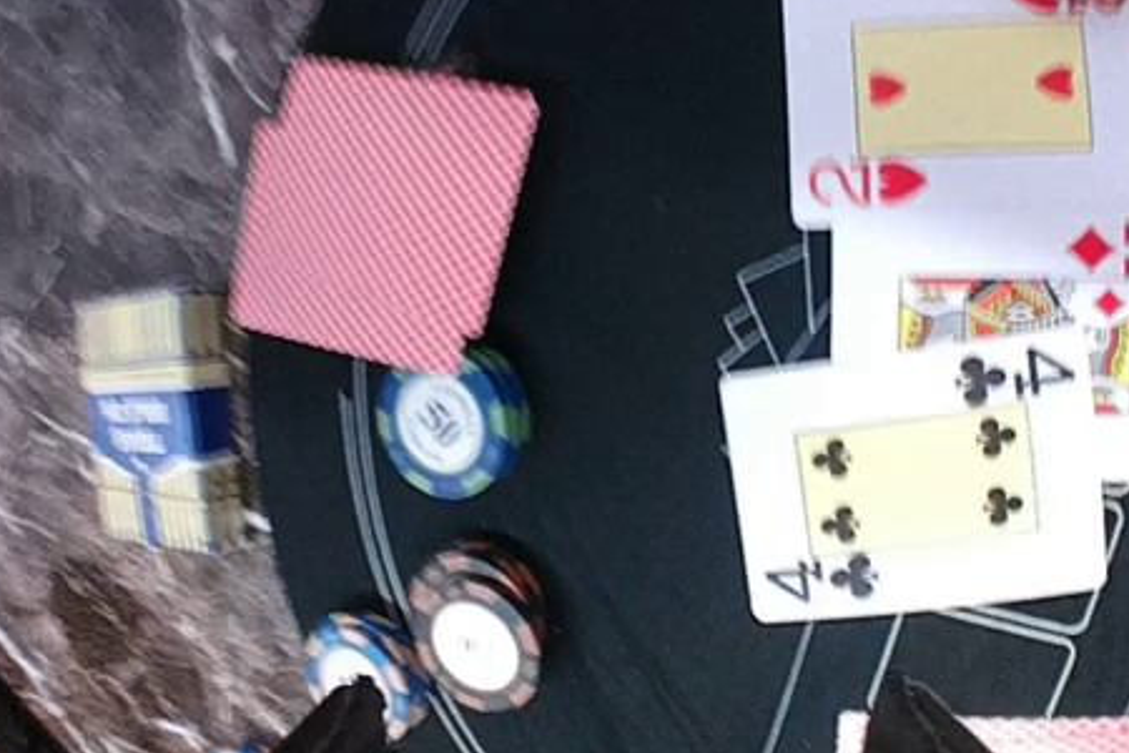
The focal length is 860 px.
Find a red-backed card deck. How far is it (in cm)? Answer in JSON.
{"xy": [385, 179], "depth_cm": 23.1}
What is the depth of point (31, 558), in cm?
33.8
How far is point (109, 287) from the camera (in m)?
0.303
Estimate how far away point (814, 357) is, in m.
0.200
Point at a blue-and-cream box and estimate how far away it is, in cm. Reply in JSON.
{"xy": [156, 375], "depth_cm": 26.3}
